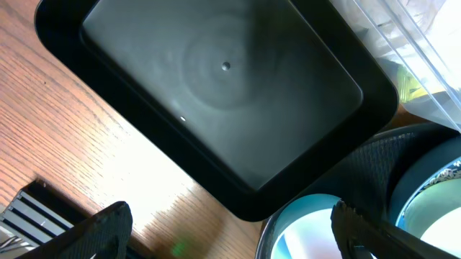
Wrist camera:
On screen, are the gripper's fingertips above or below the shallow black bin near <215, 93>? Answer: Below
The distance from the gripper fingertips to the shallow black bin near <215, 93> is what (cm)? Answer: About 16 cm
